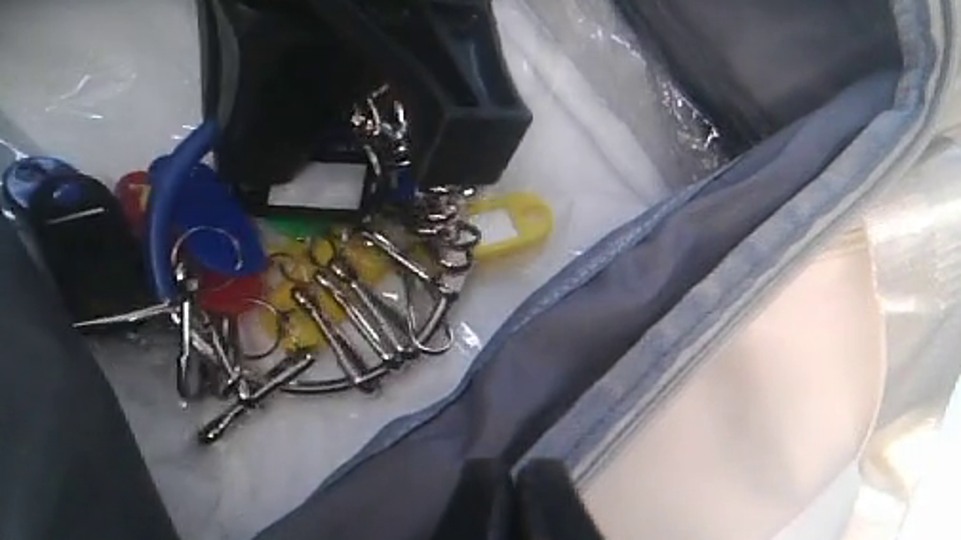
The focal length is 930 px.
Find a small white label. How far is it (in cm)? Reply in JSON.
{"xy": [326, 187], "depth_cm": 26.8}
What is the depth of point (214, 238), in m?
0.259
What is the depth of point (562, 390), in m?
0.206
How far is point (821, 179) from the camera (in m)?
0.239
